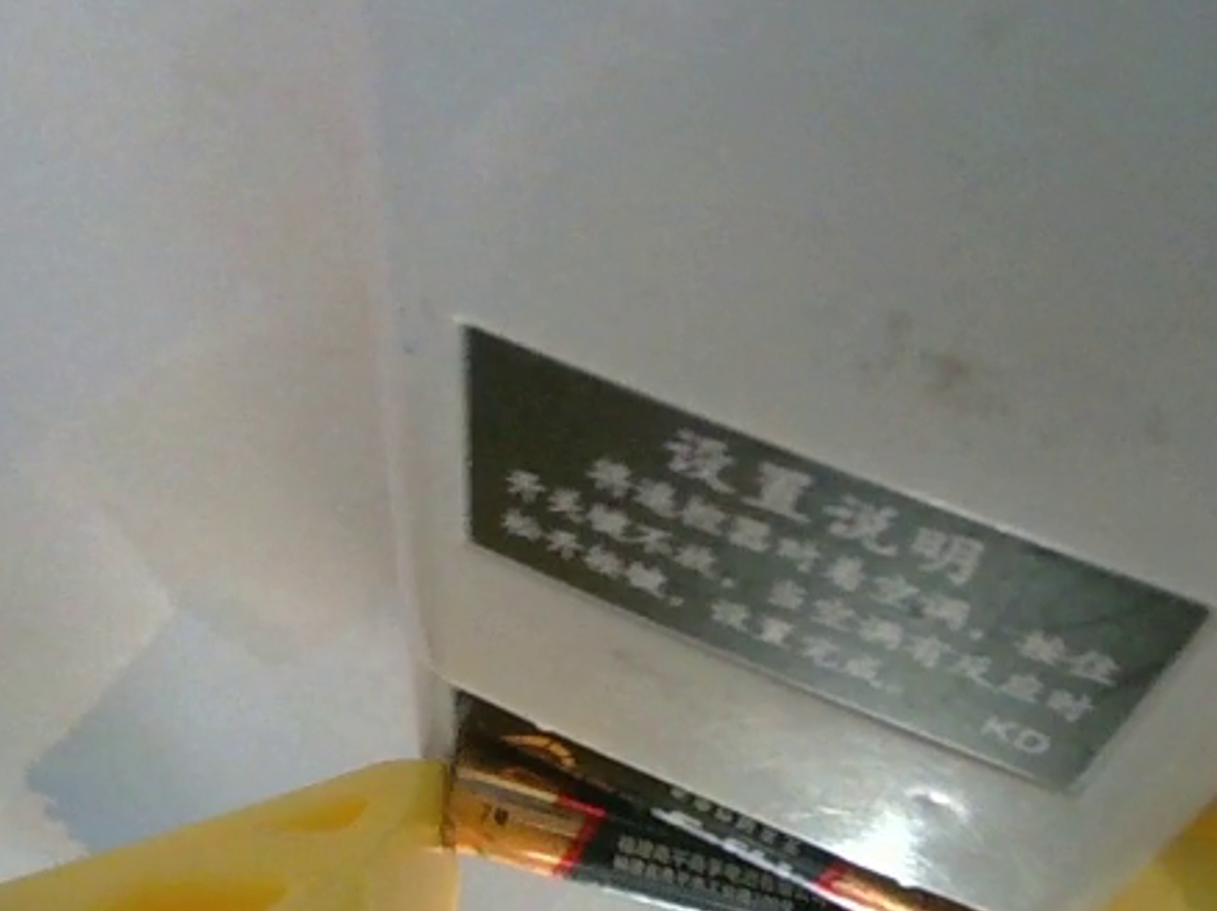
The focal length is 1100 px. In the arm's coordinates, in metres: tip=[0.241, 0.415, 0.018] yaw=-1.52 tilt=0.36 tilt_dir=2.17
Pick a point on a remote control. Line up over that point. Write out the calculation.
Remote control: at (984, 176)
Spot straight below the gripper: (771, 815)
Error right in the picture ≈ 0.012 m
Error up in the picture ≈ 0.067 m
Picture right, in the arm's axes = (cos(yaw), sin(yaw)) = (cos(-1.52), sin(-1.52)) = (0.051, -0.999)
Picture up, in the arm's axes = (-sin(yaw), cos(yaw)) = (0.999, 0.051)
Move = error right × picture right + error up × picture up = 0.012 × (0.051, -0.999) + 0.067 × (0.999, 0.051) = (0.068, -0.009) m
New position = tip + move = (0.241, 0.415) + (0.068, -0.009) = (0.309, 0.406) m
Length of the move = √(0.068² + (-0.009)²) = 0.069 m
Already lined up (within 0.02 m)? 0.069 ≥ 0.02, so no
